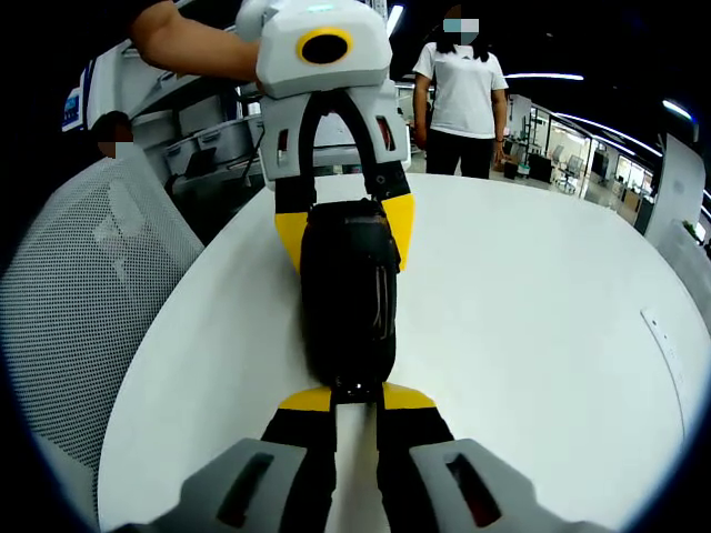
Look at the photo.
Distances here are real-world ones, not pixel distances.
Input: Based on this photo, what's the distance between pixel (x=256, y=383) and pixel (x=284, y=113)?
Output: 17.4 centimetres
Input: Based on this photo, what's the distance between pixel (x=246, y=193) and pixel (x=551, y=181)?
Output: 535.5 centimetres
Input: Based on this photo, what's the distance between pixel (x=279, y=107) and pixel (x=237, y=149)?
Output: 125.5 centimetres
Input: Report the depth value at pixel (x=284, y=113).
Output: 11.9 centimetres
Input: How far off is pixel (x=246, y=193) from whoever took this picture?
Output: 139.6 centimetres
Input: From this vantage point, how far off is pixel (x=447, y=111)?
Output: 88.6 centimetres
